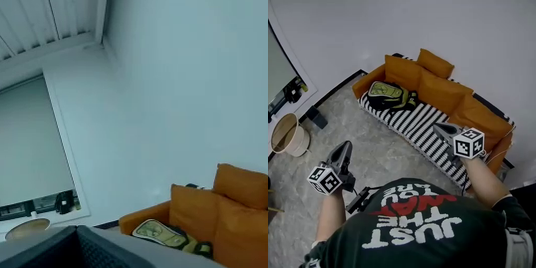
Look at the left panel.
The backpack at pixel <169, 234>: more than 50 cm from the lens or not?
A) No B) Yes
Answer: B
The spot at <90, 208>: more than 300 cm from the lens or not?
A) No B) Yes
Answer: A
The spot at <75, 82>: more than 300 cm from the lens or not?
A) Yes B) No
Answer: B
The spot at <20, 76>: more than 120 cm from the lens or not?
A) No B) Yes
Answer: B
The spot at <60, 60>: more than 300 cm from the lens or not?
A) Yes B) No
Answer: B
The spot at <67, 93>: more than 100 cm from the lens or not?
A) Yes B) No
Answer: A
